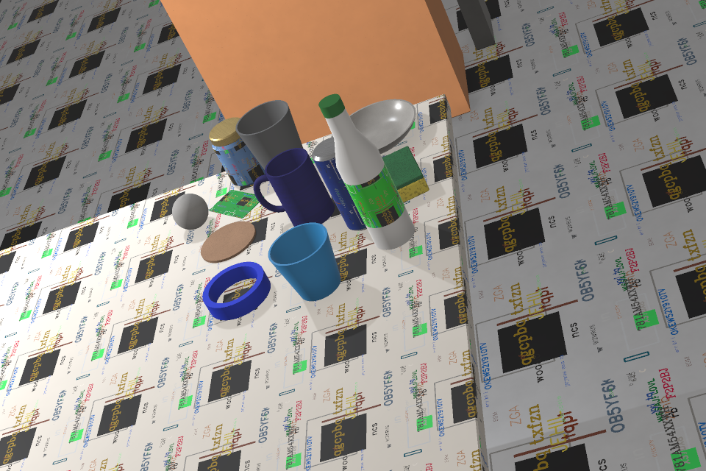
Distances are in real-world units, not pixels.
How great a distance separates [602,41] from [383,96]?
57.3 cm

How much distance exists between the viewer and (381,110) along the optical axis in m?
1.98

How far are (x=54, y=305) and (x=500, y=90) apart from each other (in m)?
1.55

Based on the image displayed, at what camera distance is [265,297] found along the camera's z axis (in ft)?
5.68

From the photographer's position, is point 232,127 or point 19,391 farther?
point 232,127

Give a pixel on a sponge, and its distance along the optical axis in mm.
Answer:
[406,174], 1779 mm

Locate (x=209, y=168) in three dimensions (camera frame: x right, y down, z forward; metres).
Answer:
(-0.396, -0.184, 3.447)

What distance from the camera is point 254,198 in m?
1.96

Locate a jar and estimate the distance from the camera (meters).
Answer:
[234,154], 1.957 meters

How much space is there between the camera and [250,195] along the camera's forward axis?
1970 millimetres

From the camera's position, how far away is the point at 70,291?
1961 millimetres

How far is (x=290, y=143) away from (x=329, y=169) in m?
0.22

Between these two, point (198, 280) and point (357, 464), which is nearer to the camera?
point (357, 464)

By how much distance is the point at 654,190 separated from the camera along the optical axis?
258.6 cm

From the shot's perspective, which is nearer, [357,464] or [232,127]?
[357,464]

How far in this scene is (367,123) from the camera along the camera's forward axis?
197.9 cm

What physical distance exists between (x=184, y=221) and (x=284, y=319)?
332 mm

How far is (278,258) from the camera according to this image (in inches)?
66.30

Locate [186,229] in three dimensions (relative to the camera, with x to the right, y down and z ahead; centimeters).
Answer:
(-26.1, -1.0, 194.5)
